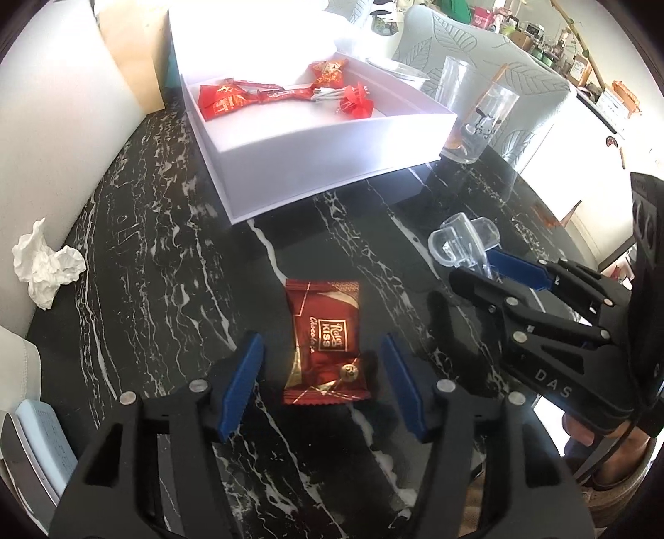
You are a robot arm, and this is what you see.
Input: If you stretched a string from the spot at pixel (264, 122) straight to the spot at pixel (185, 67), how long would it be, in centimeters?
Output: 13.7 cm
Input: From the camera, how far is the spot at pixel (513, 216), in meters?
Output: 0.215 m
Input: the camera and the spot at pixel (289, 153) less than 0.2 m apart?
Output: yes
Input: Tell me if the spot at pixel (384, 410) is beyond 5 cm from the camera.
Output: yes
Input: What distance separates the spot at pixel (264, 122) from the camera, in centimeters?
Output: 23.5 cm
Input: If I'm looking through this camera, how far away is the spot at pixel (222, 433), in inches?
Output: 2.3 in
